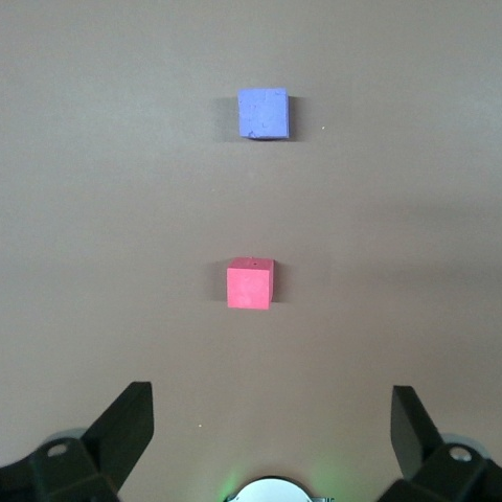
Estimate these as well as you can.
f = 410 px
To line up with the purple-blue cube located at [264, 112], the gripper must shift left.
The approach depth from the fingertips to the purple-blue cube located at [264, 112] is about 37 cm.
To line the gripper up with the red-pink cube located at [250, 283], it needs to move 6 cm left.
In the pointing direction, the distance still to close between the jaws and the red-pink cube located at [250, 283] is 41 cm.
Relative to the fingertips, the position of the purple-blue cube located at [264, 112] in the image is higher.
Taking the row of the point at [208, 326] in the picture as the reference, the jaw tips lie below it.
